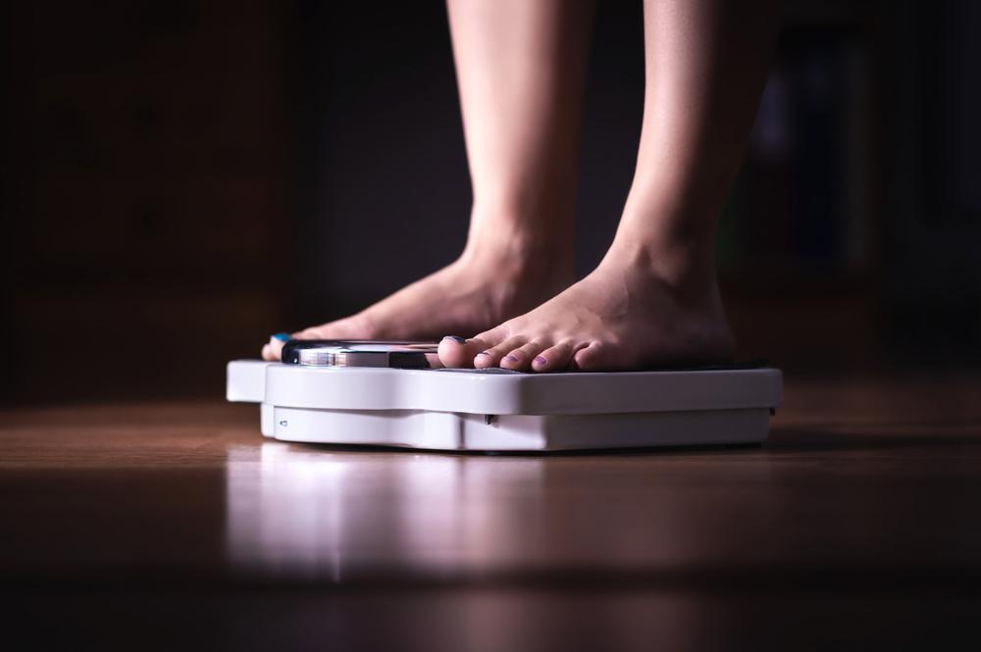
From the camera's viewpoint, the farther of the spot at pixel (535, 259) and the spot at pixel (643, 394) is the spot at pixel (535, 259).
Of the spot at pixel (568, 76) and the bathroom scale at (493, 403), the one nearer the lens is the bathroom scale at (493, 403).
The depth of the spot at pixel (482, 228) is 161 cm.
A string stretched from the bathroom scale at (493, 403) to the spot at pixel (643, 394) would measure 11 cm.
